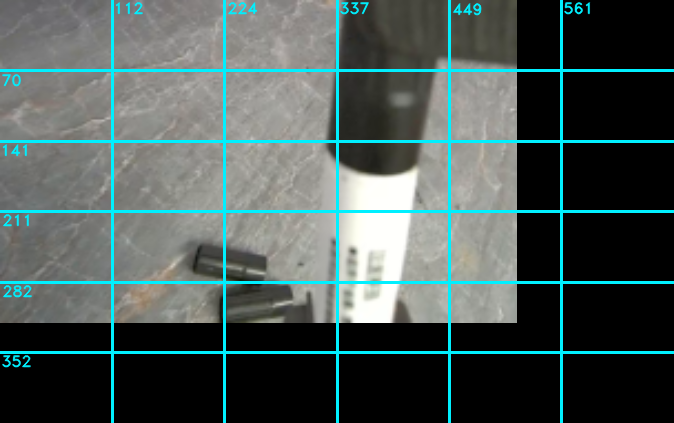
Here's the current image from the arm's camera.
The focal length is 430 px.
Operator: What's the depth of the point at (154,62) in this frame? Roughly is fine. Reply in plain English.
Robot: 267 millimeters or so.
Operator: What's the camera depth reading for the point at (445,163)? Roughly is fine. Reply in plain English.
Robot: I'd estimate 321 millimeters.
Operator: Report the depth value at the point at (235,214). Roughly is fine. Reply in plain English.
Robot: 251 millimeters or so.
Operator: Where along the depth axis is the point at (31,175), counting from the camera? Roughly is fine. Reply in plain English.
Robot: 225 millimeters from the camera.
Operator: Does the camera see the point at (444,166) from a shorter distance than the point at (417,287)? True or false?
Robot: false
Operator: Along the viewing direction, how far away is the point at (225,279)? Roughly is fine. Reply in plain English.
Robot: 229 millimeters from the camera.
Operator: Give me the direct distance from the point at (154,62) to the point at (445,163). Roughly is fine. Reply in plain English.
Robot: Roughly 220 millimeters in a straight line.
